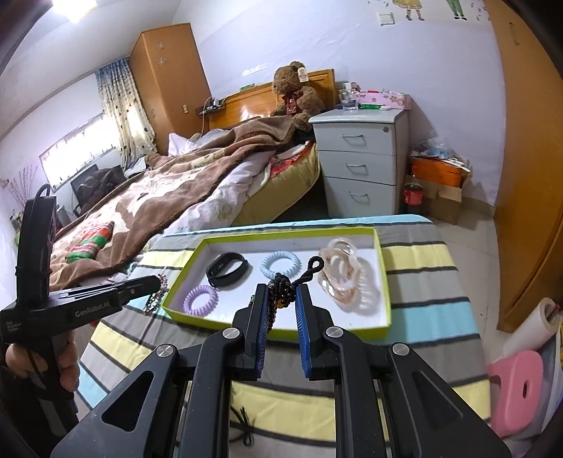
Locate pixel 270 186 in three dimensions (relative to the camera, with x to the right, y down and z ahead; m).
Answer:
(-0.039, -0.213, 0.900)

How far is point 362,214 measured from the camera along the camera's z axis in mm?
1068

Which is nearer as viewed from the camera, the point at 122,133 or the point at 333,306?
the point at 333,306

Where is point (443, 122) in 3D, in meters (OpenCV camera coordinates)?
(0.913, -0.638, 0.824)

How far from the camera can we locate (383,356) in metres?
0.062

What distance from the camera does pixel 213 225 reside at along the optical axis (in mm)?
674

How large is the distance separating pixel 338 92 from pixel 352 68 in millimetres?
202

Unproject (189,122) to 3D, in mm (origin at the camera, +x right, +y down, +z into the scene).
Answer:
(-929, -1171, 1872)

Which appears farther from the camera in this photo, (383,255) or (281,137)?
(281,137)

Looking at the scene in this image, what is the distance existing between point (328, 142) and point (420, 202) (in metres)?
0.543

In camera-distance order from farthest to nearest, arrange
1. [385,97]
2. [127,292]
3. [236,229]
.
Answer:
[385,97], [236,229], [127,292]

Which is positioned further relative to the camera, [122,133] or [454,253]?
[122,133]

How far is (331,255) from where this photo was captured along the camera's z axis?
263 mm

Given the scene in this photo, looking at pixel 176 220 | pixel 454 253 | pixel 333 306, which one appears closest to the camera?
pixel 333 306

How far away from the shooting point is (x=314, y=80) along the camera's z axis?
1097mm

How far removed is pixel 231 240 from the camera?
1.157 feet

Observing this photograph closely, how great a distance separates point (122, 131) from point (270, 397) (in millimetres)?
2943

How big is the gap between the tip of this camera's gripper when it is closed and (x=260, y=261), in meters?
0.203

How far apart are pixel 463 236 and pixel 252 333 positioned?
124.5 cm

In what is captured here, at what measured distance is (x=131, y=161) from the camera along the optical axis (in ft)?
6.949

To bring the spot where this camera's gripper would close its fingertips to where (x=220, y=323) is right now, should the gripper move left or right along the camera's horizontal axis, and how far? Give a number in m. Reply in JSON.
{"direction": "left", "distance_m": 0.067}

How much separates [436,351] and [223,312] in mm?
262

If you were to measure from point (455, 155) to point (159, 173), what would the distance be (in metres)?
2.023

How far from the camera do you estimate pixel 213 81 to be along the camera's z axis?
1.774m

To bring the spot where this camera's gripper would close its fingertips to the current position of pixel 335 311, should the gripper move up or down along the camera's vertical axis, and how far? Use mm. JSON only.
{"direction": "down", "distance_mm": 49}

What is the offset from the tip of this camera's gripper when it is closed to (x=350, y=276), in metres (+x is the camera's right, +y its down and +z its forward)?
(0.075, 0.006, 0.093)

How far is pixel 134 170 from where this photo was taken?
6.789ft
